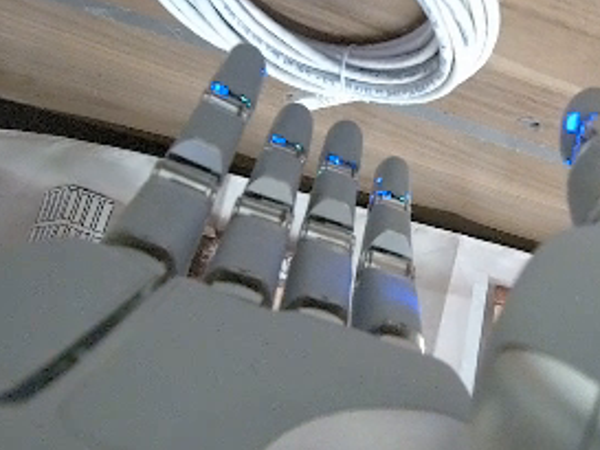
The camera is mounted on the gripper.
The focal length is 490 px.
Q: Determine whether the spot at pixel 56,40 is positioned farther from the camera than the spot at pixel 425,295. Return a boolean.
A: False
Q: dist the spot at pixel 585,7 to the spot at pixel 425,295 (centimetres)? Answer in a sentence.
A: I'd say 35.6 centimetres.
Q: The spot at pixel 572,42 nearer to the lens than the spot at pixel 434,137? Return a boolean.
A: True
Q: How far is the spot at pixel 484,93 from the spot at pixel 434,137 (centimetres)? Answer in a sentence.
A: It comes to 8.0 centimetres.
